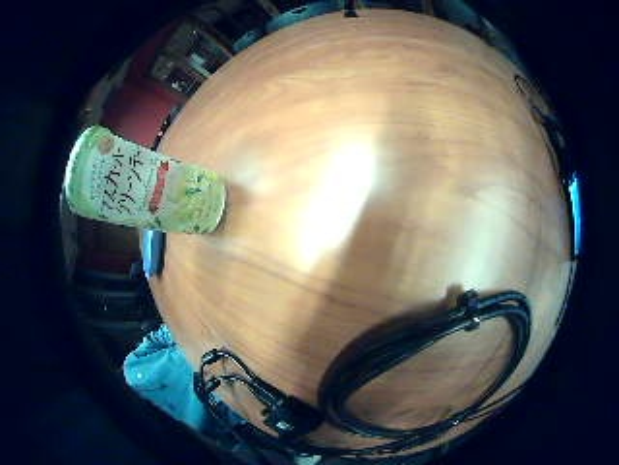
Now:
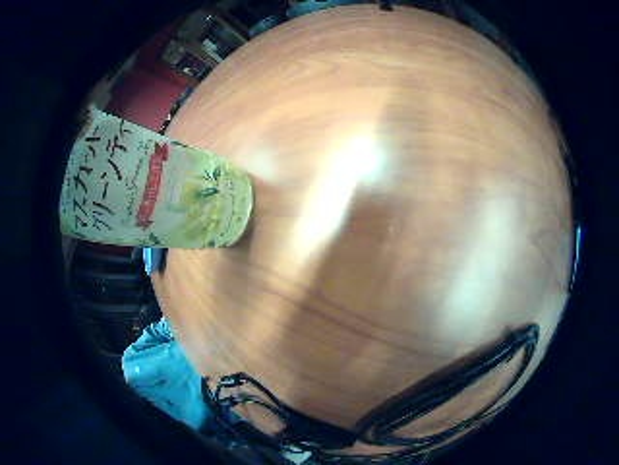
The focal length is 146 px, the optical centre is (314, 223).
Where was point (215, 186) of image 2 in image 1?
[198, 187]
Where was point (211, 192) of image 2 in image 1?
[196, 191]
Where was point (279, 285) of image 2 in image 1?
[241, 253]
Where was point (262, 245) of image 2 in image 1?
[231, 226]
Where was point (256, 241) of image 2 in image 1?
[227, 225]
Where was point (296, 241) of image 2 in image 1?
[250, 219]
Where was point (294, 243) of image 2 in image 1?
[249, 220]
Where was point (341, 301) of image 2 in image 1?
[276, 256]
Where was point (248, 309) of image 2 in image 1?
[223, 278]
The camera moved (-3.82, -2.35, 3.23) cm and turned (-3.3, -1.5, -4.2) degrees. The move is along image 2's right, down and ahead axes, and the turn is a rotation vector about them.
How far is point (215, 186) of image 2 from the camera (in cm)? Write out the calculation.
Match in image 1: (198, 187)
Lens distortion: too large to triangulate
Depth by eye ≈ 7.1 cm
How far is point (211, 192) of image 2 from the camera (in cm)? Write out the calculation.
Match in image 1: (196, 191)
Lens distortion: too large to triangulate
Depth by eye ≈ 6.9 cm
